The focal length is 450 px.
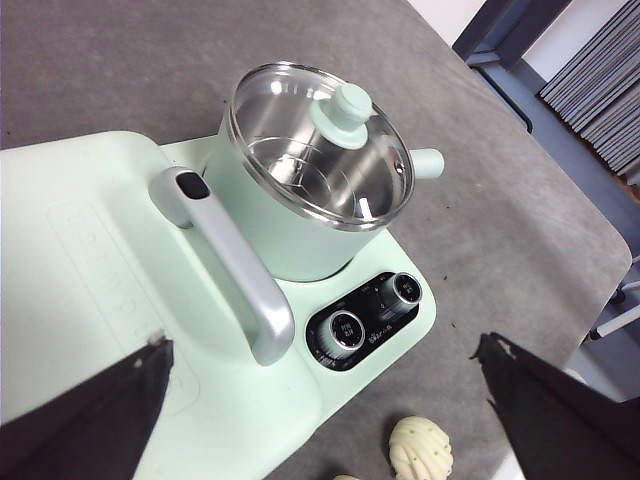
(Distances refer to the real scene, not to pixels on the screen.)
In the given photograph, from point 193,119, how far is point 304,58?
0.25 meters

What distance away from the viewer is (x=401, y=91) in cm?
75.4

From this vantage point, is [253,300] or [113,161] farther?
[113,161]

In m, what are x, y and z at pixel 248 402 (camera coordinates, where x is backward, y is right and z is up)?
(-0.274, -0.047, -0.097)

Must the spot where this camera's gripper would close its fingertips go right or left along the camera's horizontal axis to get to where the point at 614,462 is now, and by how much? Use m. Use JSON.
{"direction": "right", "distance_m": 0.045}

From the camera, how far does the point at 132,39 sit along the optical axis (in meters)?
0.52

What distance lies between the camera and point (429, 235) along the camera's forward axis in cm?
58.3

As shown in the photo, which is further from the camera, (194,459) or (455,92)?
(455,92)

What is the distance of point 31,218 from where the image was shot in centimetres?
27.4

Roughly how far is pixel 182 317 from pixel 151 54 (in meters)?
0.37

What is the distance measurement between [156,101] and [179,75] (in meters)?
0.06

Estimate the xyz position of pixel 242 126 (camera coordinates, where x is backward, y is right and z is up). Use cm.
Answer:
(-34.7, -6.5, 8.7)

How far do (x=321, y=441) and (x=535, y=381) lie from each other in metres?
0.31

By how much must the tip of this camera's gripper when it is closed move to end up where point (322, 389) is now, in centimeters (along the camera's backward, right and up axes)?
(-21.2, -0.5, -8.0)

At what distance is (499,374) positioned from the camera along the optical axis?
0.355 ft

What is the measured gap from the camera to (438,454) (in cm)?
37.2

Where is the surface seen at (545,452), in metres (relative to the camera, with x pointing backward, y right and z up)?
(-0.092, 0.044, -0.043)

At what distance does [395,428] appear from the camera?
0.40 meters

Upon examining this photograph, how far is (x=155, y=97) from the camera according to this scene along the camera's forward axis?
1.610ft

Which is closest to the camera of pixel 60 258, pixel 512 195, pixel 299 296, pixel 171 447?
pixel 171 447

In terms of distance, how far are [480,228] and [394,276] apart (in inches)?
11.37

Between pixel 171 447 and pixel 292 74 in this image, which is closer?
pixel 171 447

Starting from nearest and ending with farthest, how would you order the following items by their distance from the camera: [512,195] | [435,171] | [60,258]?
[60,258]
[435,171]
[512,195]

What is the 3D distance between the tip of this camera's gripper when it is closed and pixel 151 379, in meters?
0.04

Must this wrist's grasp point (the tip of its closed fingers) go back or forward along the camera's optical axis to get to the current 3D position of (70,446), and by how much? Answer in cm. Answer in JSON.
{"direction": "back", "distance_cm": 4.1}

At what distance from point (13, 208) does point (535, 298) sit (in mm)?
586

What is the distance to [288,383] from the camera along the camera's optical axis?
291 millimetres
